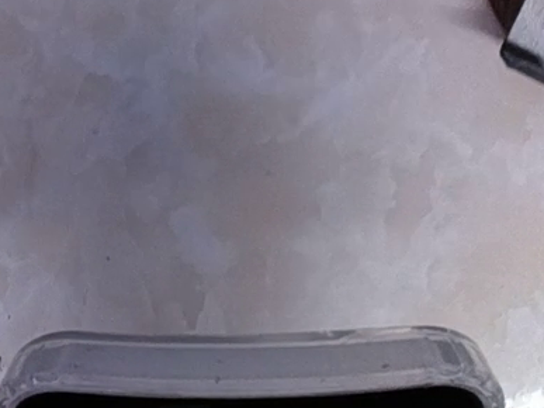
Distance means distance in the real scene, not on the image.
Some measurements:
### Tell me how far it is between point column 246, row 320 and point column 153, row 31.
0.102 m

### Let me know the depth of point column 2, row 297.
0.161 m

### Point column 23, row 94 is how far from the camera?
0.154 m

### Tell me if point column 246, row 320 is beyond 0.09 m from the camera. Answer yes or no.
Yes

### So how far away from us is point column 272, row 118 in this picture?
0.160 m

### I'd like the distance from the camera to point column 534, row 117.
0.165 m

